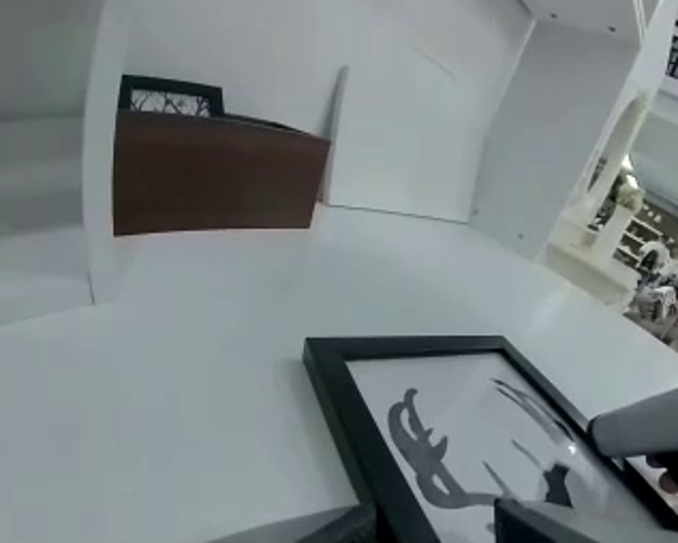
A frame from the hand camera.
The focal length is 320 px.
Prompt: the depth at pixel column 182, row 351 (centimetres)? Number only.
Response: 16.5

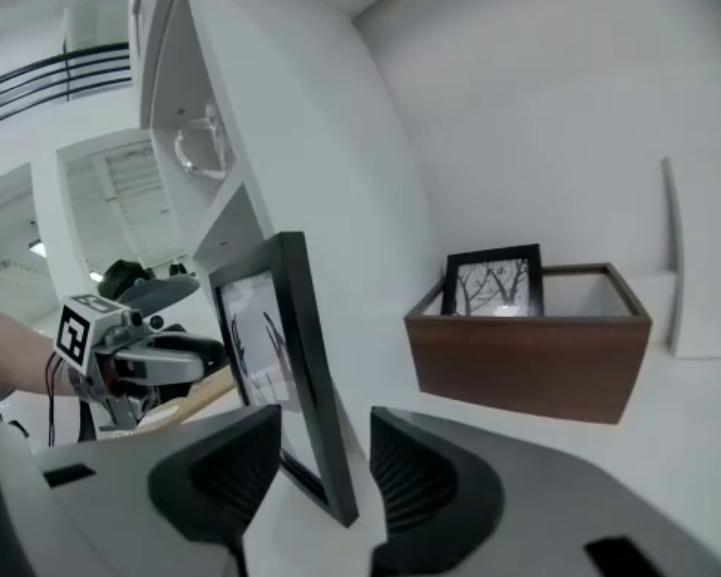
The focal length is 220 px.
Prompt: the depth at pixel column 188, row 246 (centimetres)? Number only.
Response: 29.2

